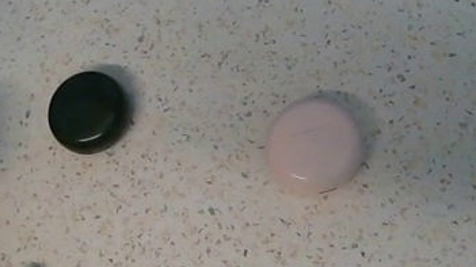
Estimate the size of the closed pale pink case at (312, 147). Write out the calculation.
Physical size ≈ 4.8 cm
Endpoints: (270, 168), (357, 125)
Size in the image = √((357 - 270)² + (168 - 125)²) = 97 px
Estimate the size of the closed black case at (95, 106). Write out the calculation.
Physical size ≈ 4.8 cm
Endpoints: (54, 134), (124, 88)
Size in the image = √((124 - 54)² + (134 - 88)²) = 84 px
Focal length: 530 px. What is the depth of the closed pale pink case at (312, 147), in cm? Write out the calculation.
Distance from the camera = focal length · physical size / size in the image = 530 · 4.8 / 97 = 26.2 cm
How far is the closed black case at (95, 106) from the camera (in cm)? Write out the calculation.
Distance from the camera = focal length · physical size / size in the image = 530 · 4.8 / 84 = 30.3 cm
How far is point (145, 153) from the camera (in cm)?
30.7
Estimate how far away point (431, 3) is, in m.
0.288
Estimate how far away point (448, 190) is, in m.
0.264
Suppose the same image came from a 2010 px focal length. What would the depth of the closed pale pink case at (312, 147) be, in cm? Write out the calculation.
Distance from the camera = focal length · physical size / size in the image = 2010 · 4.8 / 97 = 99.5 cm
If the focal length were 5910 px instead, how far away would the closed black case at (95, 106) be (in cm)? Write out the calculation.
Distance from the camera = focal length · physical size / size in the image = 5910 · 4.8 / 84 = 337.7 cm
